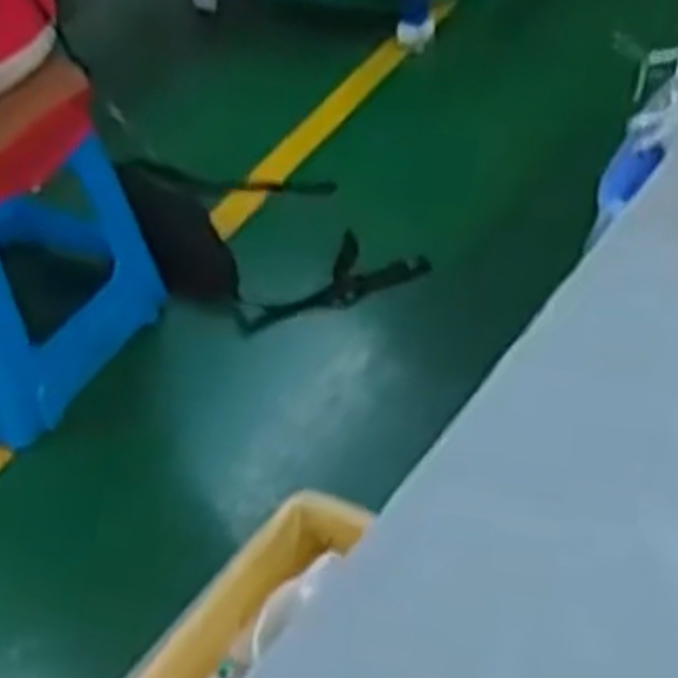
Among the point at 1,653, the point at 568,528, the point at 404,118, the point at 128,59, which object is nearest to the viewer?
the point at 568,528

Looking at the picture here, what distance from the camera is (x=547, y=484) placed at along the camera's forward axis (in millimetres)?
606

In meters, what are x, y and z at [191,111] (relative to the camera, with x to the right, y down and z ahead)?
(-0.262, -0.404, 2.217)

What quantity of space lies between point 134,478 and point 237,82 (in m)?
0.947

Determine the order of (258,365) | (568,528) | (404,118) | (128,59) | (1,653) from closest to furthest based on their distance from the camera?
(568,528), (1,653), (258,365), (404,118), (128,59)

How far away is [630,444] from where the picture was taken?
24.18 inches

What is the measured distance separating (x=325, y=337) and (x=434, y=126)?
475 mm

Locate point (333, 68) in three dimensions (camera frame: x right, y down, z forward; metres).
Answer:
(-0.010, -0.500, 2.300)

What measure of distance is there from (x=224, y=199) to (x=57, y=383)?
17.72 inches

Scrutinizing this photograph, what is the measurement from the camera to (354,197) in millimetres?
1946

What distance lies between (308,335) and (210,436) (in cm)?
22.1

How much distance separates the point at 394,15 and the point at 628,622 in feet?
6.160

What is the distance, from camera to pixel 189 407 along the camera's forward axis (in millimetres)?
1712

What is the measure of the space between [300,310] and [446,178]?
1.086 ft

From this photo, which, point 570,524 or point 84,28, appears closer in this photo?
point 570,524

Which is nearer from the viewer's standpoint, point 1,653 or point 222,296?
point 1,653

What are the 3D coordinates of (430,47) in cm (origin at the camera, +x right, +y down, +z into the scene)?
(16.5, -53.0, 225.9)

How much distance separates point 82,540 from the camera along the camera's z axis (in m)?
1.554

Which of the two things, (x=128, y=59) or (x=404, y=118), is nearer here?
(x=404, y=118)

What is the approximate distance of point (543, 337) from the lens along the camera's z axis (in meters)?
0.670

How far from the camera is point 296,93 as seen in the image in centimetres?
224.5

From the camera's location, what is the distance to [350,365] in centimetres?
174.6

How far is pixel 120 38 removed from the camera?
7.970 feet
